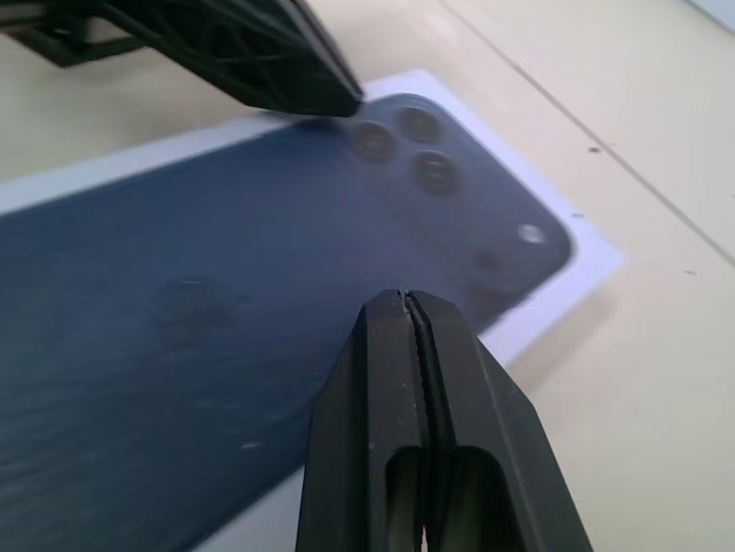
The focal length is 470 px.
Is it the case that point (366, 146) is closer to the camera than point (669, 202)?
A) Yes
B) No
Answer: A) Yes
distance camera point (117, 416)
A) 4 centimetres
B) 2 centimetres
C) 8 centimetres
Answer: C) 8 centimetres
Kindly provide the distance between point (117, 416) and point (489, 47).
A) 12 centimetres
B) 24 centimetres
C) 103 centimetres
D) 50 centimetres
Answer: B) 24 centimetres
Which of point (489, 47) and point (121, 164) is the camera farther from?
A) point (121, 164)
B) point (489, 47)
Answer: B) point (489, 47)
what's the real distance point (336, 368) to point (461, 323)
Answer: 2 centimetres
